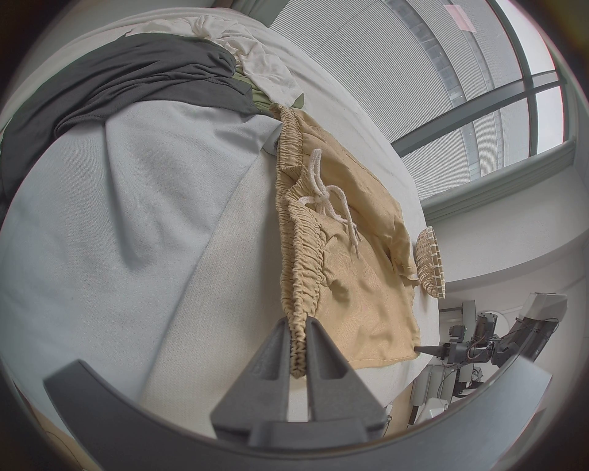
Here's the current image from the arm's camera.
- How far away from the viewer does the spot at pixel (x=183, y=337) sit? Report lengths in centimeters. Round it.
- Around 9 centimeters.
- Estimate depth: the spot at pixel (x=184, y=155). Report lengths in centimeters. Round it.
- The spot at pixel (x=184, y=155) sits about 10 centimeters away.
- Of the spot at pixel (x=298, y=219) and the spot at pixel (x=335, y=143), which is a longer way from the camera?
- That's the spot at pixel (x=335, y=143).
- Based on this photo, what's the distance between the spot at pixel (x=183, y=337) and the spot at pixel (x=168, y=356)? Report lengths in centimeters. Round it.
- Close to 2 centimeters.
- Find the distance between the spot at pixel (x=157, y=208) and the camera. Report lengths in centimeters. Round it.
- Depth: 9 centimeters.
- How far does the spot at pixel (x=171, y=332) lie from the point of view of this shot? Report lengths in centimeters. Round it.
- The depth is 8 centimeters.
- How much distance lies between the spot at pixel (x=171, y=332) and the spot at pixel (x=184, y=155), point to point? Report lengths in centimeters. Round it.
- Somewhere around 13 centimeters.
